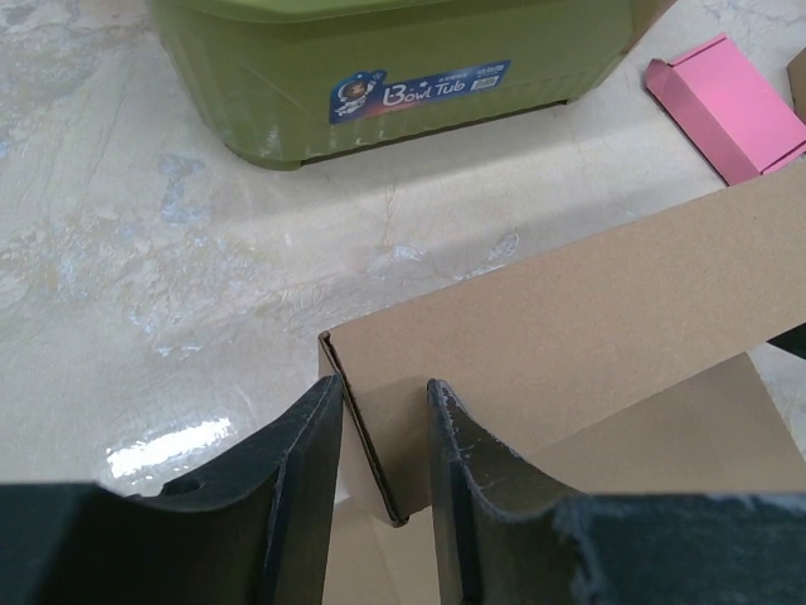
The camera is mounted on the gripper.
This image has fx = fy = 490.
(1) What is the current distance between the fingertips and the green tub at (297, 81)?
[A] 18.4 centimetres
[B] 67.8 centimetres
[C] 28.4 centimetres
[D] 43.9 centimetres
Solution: A
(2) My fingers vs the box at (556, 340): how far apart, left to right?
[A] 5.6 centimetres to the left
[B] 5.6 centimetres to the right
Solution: B
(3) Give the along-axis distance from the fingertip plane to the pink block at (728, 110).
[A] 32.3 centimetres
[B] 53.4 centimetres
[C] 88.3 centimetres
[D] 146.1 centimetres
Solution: A
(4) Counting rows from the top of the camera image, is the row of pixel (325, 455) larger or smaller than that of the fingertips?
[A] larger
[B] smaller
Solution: A
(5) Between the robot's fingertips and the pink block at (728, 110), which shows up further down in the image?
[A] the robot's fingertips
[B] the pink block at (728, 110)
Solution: A
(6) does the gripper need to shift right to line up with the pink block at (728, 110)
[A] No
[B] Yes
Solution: B
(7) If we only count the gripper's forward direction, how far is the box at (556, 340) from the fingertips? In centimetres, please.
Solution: 1.8 centimetres
